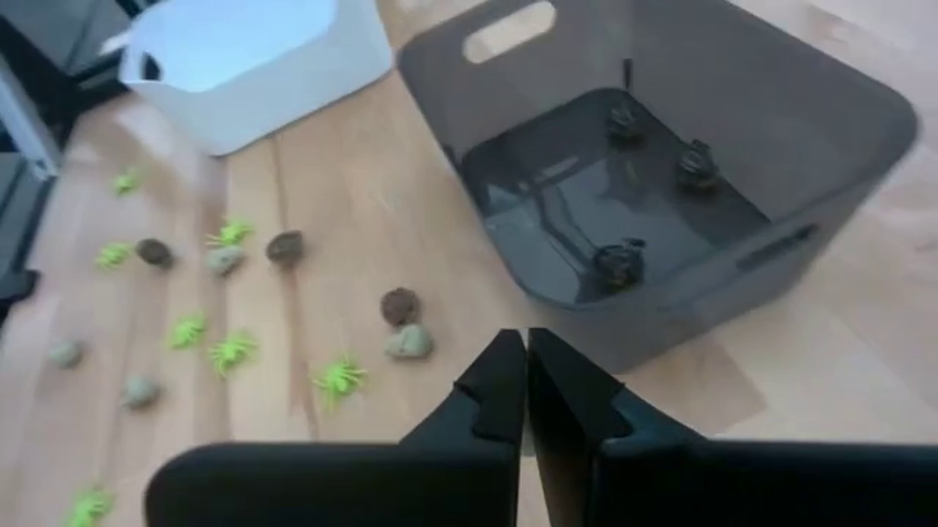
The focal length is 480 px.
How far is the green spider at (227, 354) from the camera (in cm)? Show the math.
Actual size ≈ 2.6 cm
Opposite edges: (214, 365), (251, 337)
Apparent size = √((251 − 214)² + (365 − 337)²) = 46 px
Distance from the camera = focal length × actual size ÷ apparent size = 480 × 2.6 ÷ 46 = 27.1 cm
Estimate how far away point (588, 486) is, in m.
0.063
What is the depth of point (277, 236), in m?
0.305
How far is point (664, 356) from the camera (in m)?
0.209
